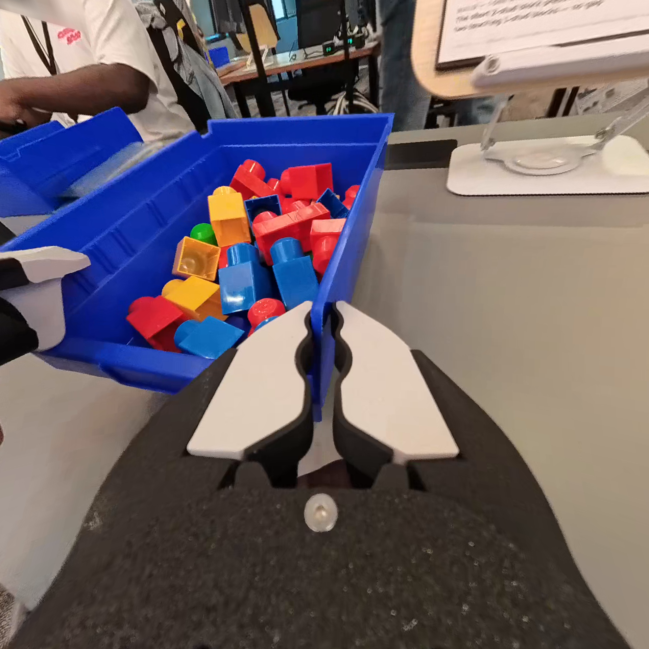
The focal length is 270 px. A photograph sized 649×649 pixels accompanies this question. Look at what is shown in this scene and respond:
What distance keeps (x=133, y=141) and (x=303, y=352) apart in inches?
32.39

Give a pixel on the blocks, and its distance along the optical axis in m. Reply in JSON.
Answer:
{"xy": [242, 281], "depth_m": 0.218}

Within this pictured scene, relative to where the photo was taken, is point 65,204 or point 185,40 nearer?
point 65,204

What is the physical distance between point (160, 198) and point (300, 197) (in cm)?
14.7

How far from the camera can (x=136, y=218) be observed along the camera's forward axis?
241mm

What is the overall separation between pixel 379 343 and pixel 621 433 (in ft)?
0.598

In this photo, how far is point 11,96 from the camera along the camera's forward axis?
625mm

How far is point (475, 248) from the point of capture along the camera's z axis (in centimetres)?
29.4

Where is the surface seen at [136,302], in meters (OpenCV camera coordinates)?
(-0.160, -0.019, 0.231)

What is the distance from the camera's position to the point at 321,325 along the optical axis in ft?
0.383

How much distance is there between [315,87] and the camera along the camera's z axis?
2.316 meters

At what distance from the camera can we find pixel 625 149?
1.170ft

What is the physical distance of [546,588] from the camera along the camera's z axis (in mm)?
41

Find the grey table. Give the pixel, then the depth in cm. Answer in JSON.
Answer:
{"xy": [491, 316], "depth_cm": 23.5}

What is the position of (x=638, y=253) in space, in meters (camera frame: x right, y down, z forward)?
(0.288, -0.065, 0.250)

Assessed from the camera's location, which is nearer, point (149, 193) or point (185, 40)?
point (149, 193)

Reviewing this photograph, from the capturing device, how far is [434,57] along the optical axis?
0.272 metres

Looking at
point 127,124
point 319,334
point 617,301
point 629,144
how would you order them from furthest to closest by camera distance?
point 127,124 → point 629,144 → point 617,301 → point 319,334

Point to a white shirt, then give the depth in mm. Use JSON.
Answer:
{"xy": [88, 52], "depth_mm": 780}

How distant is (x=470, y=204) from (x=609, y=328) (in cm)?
21.3
